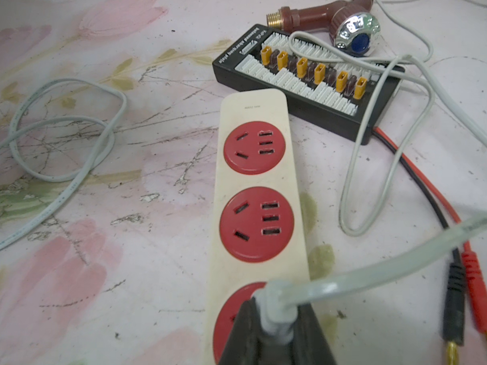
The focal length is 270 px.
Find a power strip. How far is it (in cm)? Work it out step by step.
Position in the image: (258, 253)
Opposite edges: (211, 237), (305, 243)
Size in the image = √((305 - 211)² + (243 - 237)²) = 94 px
Real size ≈ 4.6 cm
Depth = focal length · real size / size in the image = 270 · 4.6 / 94 = 13.2 cm
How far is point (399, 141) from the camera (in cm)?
19.0
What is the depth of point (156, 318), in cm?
14.0
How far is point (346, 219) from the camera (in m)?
0.161
